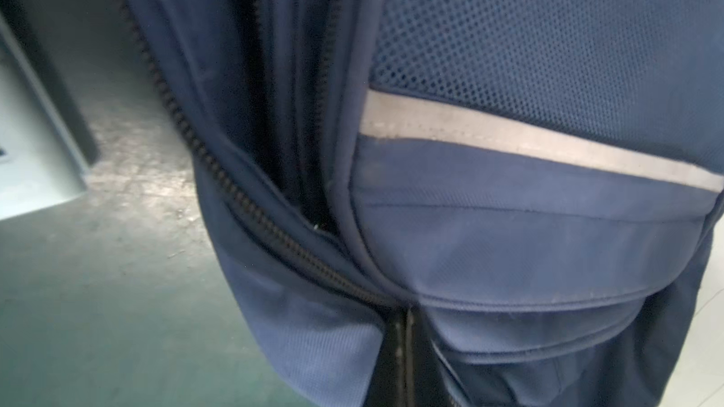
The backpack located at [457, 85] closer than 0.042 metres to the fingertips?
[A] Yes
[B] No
B
